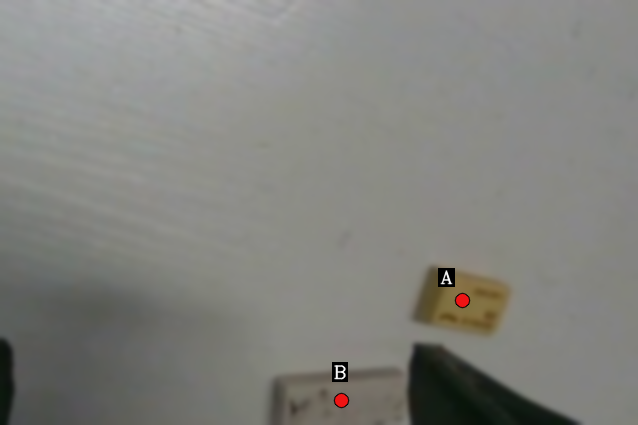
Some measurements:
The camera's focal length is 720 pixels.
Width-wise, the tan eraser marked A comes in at 2.2 cm.
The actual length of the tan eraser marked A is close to 3.5 cm.
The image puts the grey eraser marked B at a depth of 27.9 cm.
